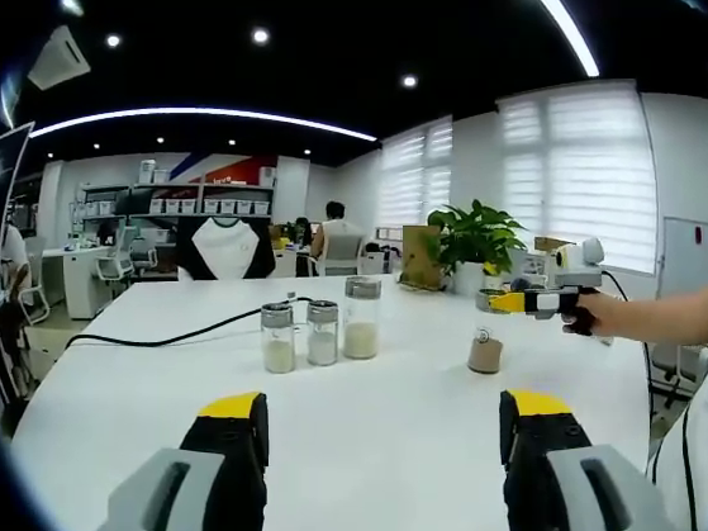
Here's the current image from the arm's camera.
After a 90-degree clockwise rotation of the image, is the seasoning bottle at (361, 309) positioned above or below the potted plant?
above
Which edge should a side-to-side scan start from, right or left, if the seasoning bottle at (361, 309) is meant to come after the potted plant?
right
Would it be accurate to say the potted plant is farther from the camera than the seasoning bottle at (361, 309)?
yes
